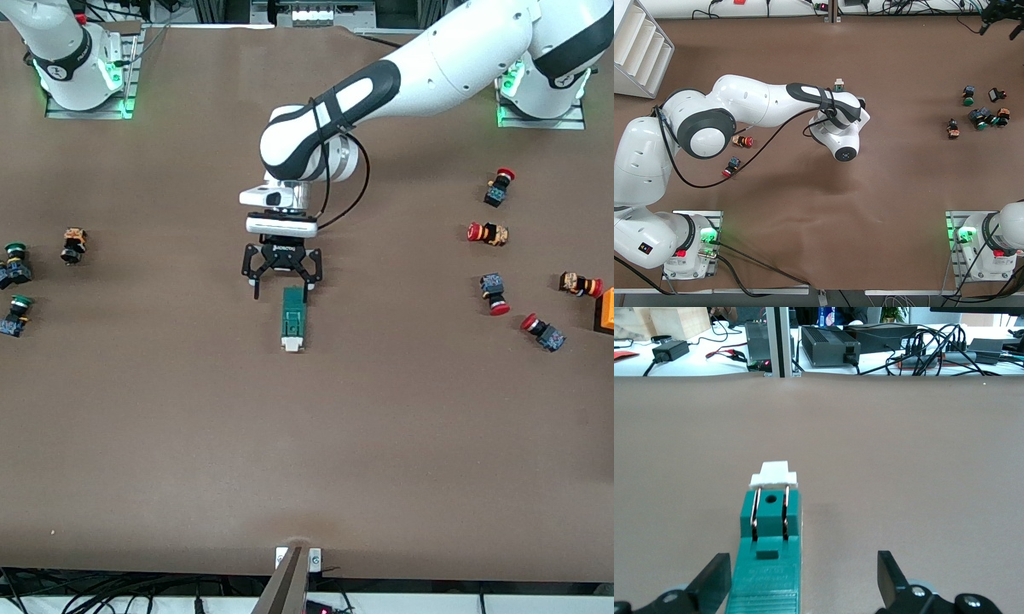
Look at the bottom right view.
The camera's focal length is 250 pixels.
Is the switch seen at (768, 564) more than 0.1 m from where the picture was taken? yes
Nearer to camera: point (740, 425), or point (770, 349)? point (740, 425)
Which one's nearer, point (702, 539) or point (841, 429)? point (702, 539)
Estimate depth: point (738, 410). ~0.399 m
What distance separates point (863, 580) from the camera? ~0.183 m
